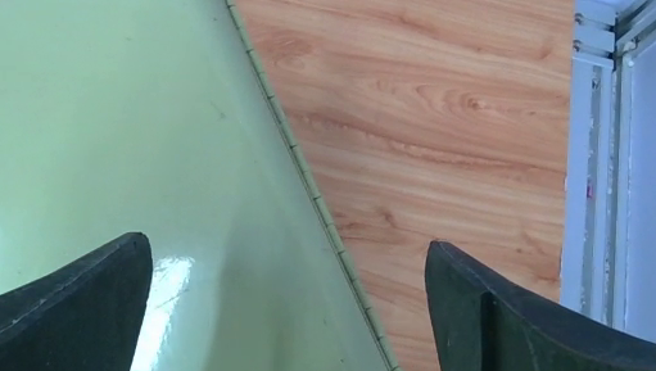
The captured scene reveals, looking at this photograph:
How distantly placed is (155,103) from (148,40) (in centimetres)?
2.7

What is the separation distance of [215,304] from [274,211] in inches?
1.56

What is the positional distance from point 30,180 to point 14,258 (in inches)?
1.17

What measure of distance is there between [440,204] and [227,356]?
0.270 metres

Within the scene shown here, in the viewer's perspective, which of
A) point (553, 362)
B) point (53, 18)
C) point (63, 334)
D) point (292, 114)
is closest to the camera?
point (553, 362)

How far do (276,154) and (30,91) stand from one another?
0.331 ft

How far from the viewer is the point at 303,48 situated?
0.450 meters

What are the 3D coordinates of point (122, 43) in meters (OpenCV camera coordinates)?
(-0.082, -0.057, 0.216)

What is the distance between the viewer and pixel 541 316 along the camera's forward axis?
90 mm

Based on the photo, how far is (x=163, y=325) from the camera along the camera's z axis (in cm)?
19.3

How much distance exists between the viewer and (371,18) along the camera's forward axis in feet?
1.536

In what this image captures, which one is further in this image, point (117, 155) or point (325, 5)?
point (325, 5)

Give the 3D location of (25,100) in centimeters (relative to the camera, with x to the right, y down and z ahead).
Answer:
(-11.9, -3.3, 21.1)

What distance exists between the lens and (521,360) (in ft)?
0.266

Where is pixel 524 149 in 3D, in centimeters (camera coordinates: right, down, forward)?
(15.9, -2.9, 45.3)

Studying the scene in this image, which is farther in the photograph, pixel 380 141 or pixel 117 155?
pixel 380 141

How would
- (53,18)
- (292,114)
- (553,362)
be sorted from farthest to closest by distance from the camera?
1. (292,114)
2. (53,18)
3. (553,362)

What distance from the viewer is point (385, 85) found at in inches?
17.76

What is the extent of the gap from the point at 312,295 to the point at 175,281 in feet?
0.163

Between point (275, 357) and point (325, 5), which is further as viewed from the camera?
point (325, 5)

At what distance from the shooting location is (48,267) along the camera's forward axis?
0.197 metres

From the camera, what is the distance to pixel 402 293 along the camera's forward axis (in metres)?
0.402

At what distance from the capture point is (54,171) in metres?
0.205
